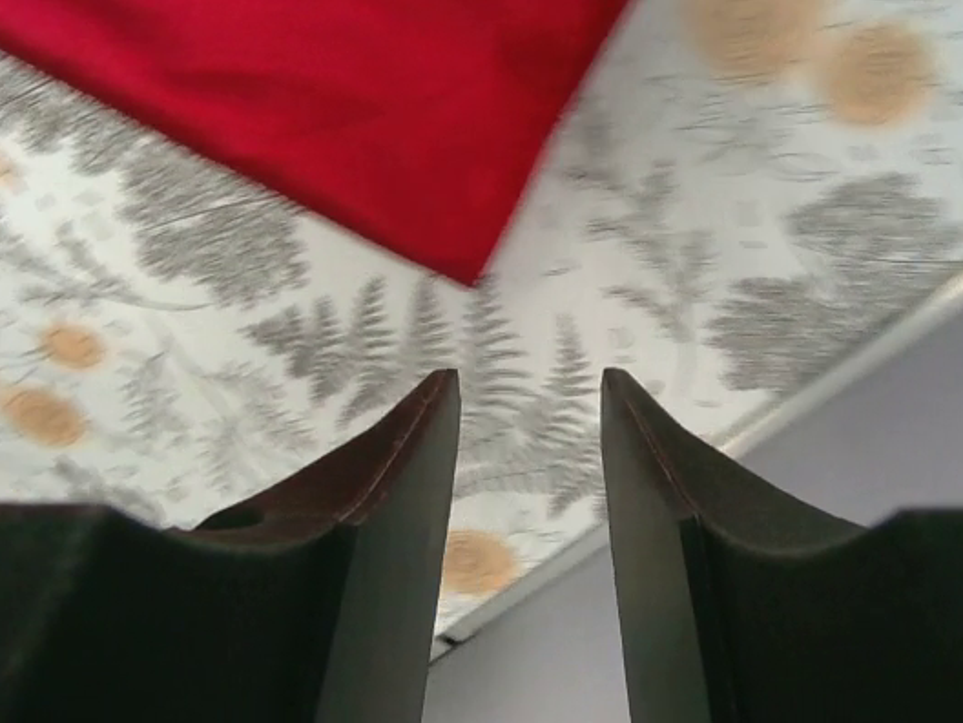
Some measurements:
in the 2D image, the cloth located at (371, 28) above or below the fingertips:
above
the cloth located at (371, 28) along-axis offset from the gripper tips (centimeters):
10.1
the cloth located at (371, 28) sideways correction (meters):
left 0.044
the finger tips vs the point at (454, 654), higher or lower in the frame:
higher
